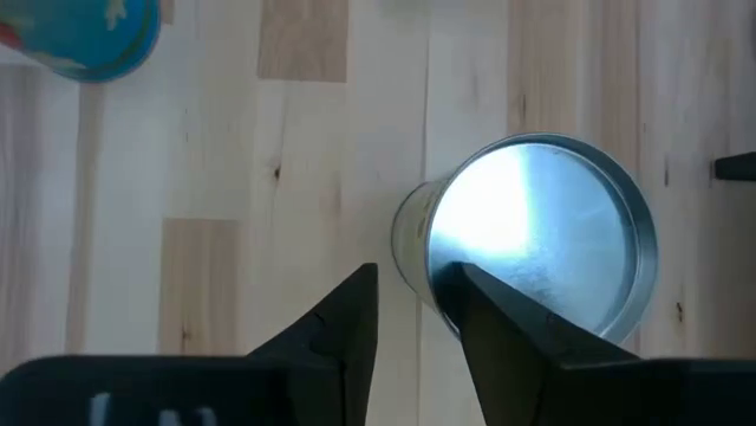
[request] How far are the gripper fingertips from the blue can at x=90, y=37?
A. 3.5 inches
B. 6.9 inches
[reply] B
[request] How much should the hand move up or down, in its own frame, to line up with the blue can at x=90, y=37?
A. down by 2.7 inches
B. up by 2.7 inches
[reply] B
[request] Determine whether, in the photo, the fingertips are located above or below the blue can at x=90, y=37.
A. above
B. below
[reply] B
